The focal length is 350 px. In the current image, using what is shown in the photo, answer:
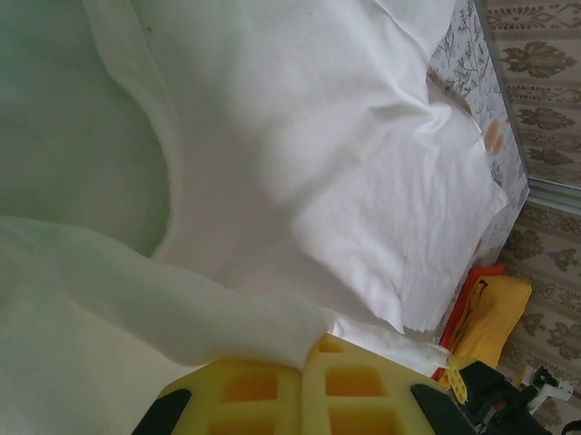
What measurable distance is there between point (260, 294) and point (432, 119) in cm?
21.8

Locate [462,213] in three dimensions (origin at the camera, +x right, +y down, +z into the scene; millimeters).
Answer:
(221, -6, 460)

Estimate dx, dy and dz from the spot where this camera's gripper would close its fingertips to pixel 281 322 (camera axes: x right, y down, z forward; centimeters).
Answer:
(-0.5, -1.0, -1.0)

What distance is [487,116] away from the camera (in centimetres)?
41.1

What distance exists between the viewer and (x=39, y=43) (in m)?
0.12

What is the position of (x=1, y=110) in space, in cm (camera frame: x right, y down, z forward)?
(-9.7, -3.6, 11.6)

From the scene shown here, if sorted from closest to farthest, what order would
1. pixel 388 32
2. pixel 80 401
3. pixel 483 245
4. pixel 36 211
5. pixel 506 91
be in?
pixel 36 211
pixel 80 401
pixel 388 32
pixel 506 91
pixel 483 245

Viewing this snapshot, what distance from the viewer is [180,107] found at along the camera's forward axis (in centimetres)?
15.7

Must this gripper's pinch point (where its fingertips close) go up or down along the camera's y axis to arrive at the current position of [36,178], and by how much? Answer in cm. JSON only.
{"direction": "up", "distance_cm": 4.9}

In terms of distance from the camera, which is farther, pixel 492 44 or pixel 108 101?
pixel 492 44

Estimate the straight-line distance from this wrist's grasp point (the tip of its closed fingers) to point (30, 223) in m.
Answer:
0.11

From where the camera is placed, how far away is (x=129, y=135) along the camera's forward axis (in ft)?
0.48

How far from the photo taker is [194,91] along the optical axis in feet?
0.52

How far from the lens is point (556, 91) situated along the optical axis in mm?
429

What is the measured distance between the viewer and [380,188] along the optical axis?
29.8cm

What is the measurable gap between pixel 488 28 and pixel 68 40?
15.20 inches

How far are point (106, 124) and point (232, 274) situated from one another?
11.0cm

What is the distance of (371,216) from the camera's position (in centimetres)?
30.4

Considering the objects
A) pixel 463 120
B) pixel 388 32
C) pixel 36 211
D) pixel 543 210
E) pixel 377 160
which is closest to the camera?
pixel 36 211

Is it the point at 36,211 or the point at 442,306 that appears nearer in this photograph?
the point at 36,211

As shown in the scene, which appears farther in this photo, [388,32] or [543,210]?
[543,210]

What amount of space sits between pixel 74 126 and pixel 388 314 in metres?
0.36

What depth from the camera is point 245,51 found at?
169 millimetres

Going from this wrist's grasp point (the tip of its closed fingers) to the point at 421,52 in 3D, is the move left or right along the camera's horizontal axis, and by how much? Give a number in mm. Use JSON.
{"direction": "right", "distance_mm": 96}

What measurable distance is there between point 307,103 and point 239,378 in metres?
0.17

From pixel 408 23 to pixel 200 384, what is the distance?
0.26m

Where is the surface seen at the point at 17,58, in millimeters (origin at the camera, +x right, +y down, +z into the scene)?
(-90, -52, 114)
